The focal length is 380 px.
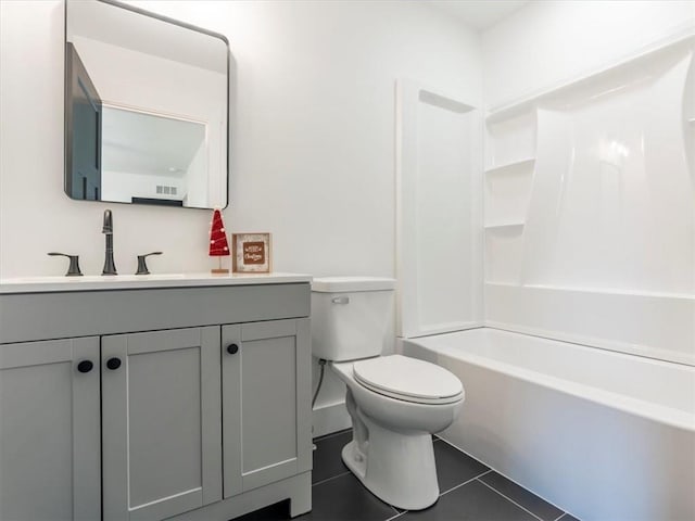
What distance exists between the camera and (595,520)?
1.33 meters

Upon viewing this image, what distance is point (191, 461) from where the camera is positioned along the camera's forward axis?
1204mm

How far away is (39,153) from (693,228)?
2.75m

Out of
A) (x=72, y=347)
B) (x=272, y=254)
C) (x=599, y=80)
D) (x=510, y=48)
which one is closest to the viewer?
(x=72, y=347)

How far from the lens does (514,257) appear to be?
2502 millimetres

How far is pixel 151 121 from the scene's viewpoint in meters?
1.59

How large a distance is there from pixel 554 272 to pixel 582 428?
112cm

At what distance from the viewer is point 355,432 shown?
68.8 inches

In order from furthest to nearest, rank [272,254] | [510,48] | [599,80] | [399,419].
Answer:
[510,48], [599,80], [272,254], [399,419]

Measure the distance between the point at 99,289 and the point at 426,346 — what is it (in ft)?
5.28

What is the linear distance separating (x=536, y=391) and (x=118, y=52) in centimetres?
217

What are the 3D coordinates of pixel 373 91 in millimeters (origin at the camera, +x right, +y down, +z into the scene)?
(150, -993, 2221)

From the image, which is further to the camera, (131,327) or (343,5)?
(343,5)

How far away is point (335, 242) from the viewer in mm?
2074

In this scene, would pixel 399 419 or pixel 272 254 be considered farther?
pixel 272 254

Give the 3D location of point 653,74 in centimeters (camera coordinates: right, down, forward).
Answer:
(150, -91, 185)

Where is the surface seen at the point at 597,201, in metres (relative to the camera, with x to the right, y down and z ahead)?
(1.37, -0.32, 2.06)

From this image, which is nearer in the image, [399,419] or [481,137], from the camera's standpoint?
[399,419]

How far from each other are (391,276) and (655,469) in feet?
4.67

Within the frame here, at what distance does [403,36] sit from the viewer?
2336mm

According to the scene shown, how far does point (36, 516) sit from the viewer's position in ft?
3.32

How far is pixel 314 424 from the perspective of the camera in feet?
6.51

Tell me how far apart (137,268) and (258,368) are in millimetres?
686
